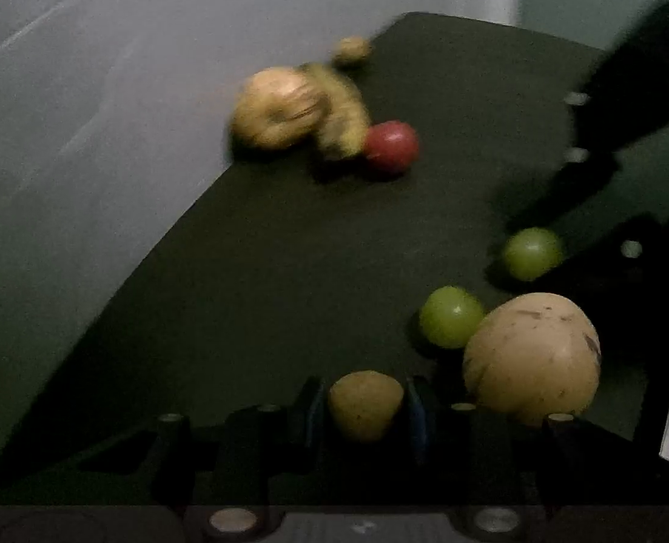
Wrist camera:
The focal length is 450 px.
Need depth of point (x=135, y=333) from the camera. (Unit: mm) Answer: Approx. 259 mm.
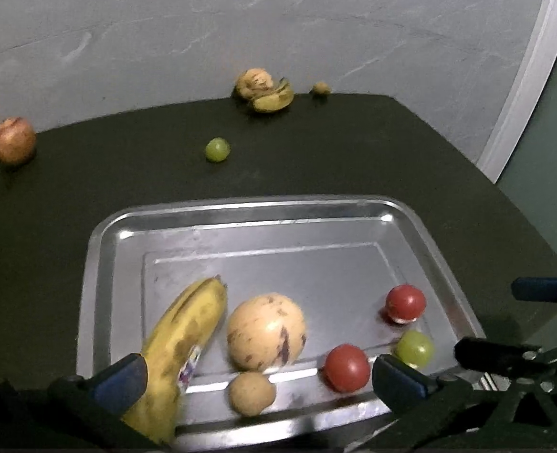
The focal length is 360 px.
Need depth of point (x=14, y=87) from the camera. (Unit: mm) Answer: Approx. 410 mm.
